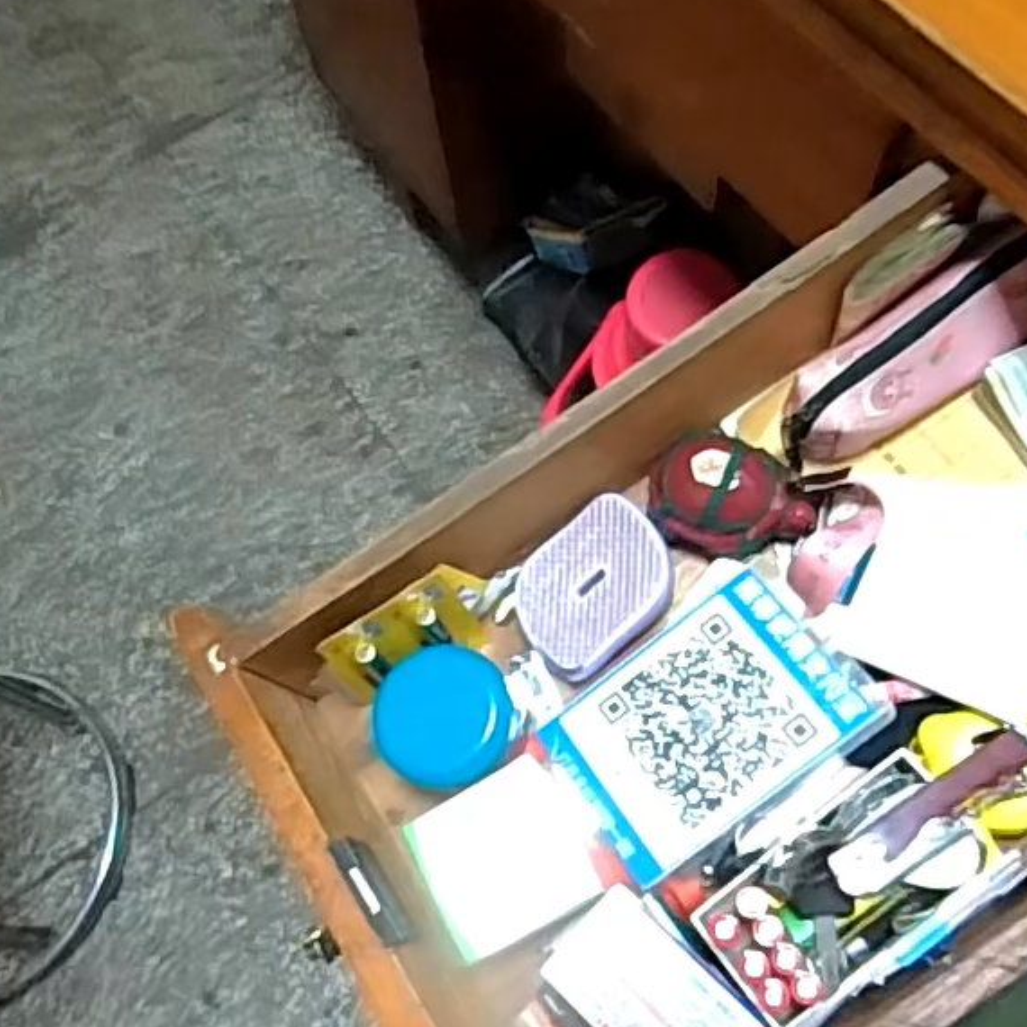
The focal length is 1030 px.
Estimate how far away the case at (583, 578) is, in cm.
54.2
